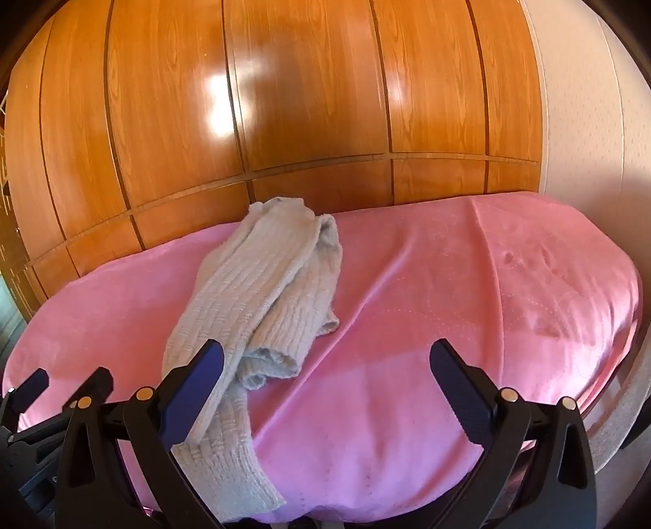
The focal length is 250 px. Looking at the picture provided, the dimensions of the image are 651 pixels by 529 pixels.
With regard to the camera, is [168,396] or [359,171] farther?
[359,171]

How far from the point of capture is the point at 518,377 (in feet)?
0.645

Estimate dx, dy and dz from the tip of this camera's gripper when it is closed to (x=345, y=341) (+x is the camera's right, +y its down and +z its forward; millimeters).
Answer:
(25, 44, 155)

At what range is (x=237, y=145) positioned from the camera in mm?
552

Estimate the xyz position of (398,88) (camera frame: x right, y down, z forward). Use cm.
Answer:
(20.1, -49.1, 51.7)

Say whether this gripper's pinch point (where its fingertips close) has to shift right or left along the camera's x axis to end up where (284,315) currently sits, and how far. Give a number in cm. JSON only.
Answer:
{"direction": "left", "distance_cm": 4.1}

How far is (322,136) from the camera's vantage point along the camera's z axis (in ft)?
1.888

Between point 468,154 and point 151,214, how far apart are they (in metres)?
0.991

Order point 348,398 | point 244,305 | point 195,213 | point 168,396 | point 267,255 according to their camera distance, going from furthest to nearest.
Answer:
1. point 195,213
2. point 267,255
3. point 244,305
4. point 348,398
5. point 168,396

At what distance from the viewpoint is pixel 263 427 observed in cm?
20.3

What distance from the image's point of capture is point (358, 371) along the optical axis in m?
0.253

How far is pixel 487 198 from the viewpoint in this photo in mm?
605

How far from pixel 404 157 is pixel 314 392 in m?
0.642

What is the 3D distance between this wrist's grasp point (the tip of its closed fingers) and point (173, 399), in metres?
0.082

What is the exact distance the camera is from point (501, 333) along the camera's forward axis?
246 mm

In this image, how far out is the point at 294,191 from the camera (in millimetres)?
642

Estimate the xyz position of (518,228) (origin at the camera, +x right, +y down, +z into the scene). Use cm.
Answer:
(46.3, -10.3, 45.5)

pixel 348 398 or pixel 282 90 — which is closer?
pixel 348 398

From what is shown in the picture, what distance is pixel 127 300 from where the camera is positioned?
0.405 meters

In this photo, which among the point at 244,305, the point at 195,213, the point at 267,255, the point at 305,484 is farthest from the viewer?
the point at 195,213

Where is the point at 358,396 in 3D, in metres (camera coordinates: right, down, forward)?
(0.036, 0.125, 0.230)

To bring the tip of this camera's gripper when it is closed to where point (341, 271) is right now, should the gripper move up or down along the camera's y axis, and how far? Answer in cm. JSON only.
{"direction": "up", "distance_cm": 3.8}

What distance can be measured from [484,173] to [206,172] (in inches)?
34.34

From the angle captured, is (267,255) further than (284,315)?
Yes

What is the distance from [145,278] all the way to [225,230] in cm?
23.8

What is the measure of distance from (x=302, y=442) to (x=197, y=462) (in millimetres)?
102

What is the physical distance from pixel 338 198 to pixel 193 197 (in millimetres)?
400
